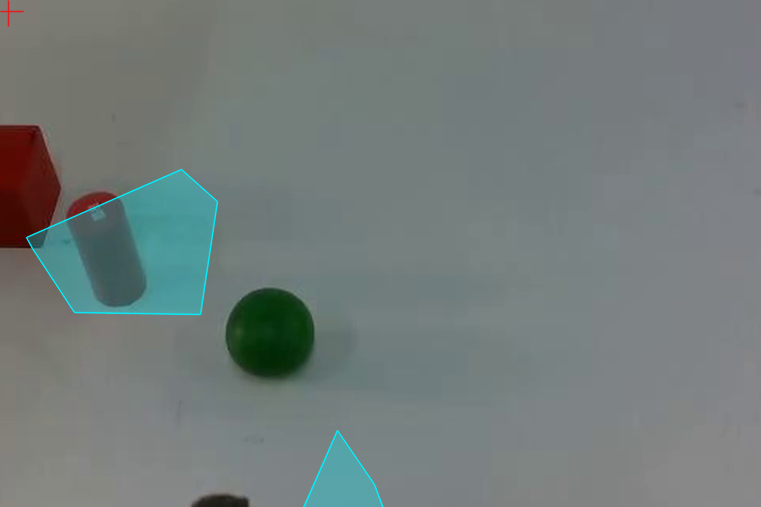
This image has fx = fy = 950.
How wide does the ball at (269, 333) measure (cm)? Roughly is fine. 4 centimeters
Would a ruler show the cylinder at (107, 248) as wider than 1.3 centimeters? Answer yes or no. Yes
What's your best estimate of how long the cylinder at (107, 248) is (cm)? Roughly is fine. 6 centimeters
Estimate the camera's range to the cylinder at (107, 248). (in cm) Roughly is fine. 48 centimeters
